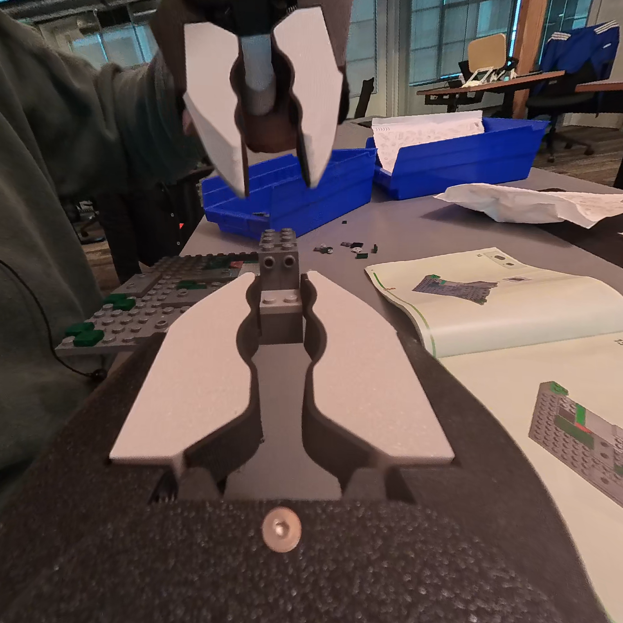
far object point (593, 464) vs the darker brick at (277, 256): Point (593, 464)
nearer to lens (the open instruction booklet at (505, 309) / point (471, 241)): The open instruction booklet at (505, 309)
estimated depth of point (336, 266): 46.5 cm
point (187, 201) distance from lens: 127.0 cm
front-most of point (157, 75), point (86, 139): Point (157, 75)
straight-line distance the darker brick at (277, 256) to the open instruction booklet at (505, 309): 25.7 cm
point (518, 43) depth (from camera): 365.8 cm
